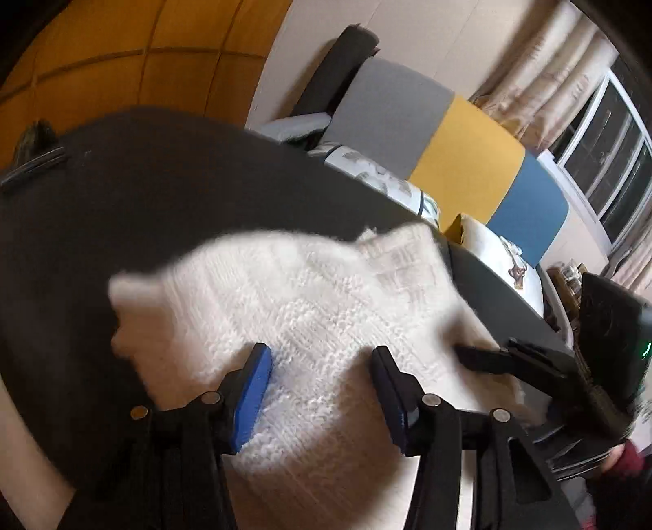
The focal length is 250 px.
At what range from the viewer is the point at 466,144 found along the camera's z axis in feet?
2.501

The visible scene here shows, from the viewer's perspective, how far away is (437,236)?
0.413 m

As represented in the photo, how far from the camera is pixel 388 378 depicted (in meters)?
0.093

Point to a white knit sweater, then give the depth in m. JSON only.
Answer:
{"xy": [309, 309], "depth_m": 0.137}

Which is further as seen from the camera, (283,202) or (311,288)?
(283,202)

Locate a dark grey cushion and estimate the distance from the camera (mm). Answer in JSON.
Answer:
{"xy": [134, 195], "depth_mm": 209}

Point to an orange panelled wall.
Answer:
[134,52]

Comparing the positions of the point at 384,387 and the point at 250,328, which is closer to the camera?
the point at 384,387

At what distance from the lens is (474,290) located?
34.0cm

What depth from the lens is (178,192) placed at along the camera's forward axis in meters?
0.239

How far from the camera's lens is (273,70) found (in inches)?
37.49

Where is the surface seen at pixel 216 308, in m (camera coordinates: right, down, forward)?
(-0.054, 0.012, 0.124)

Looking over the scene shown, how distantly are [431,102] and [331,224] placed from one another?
0.883 meters

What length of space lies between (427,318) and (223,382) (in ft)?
0.425

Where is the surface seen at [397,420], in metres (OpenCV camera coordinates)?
(0.027, 0.047, 0.075)

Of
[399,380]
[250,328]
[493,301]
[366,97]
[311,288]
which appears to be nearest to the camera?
[399,380]

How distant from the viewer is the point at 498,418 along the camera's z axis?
0.060m

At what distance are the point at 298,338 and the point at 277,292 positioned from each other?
3.1 centimetres

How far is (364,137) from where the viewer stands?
85.9 centimetres

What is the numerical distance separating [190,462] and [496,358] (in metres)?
0.181
